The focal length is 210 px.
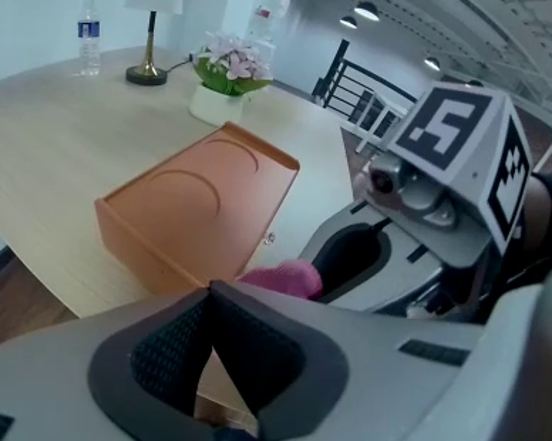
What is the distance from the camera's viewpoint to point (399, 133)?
144mm

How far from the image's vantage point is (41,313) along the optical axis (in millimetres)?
485

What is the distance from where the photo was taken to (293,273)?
14.4 cm

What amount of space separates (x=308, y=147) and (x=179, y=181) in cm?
42.7

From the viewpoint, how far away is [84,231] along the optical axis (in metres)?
0.18

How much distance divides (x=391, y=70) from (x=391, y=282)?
562.8cm

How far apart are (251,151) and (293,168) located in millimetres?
67

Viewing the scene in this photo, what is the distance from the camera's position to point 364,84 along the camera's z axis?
352.5 cm

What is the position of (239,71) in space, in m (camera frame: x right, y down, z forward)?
(-0.055, -0.288, 0.352)

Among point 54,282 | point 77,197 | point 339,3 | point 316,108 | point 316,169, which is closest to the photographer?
point 54,282

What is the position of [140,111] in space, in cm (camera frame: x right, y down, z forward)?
(-28.8, -23.7, 36.1)

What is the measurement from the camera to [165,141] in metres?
0.34

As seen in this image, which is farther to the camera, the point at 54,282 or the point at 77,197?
the point at 77,197

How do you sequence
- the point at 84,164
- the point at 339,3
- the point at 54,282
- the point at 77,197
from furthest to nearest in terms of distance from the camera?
the point at 339,3
the point at 84,164
the point at 77,197
the point at 54,282

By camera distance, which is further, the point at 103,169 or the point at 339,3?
the point at 339,3

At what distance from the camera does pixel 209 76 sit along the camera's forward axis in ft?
1.19

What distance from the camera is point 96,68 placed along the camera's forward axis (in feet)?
1.22

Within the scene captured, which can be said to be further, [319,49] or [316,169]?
[319,49]

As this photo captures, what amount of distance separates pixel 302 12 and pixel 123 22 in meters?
4.87

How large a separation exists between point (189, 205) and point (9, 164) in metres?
0.31

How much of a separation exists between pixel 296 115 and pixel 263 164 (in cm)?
49.0

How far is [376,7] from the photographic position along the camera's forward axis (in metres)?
3.22

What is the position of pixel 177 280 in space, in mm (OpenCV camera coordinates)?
(-76, 51, 159)
